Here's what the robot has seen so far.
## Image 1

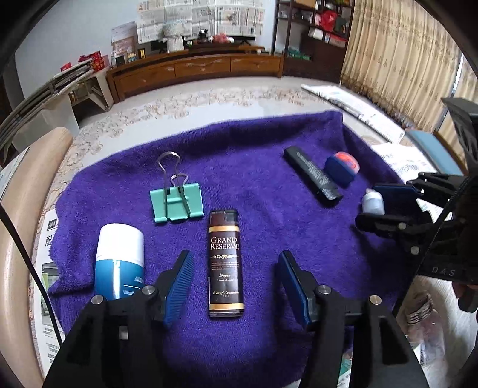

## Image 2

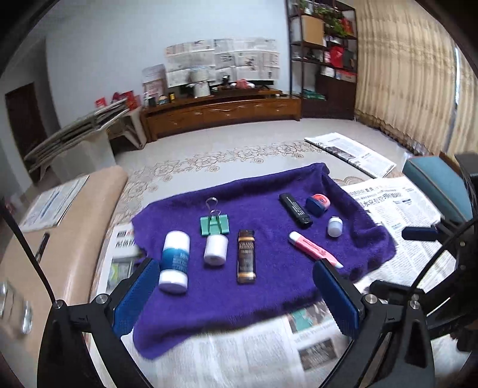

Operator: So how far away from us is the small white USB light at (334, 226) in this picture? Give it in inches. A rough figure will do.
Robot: Maybe 9 inches.
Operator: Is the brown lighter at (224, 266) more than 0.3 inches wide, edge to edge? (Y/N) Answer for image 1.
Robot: Y
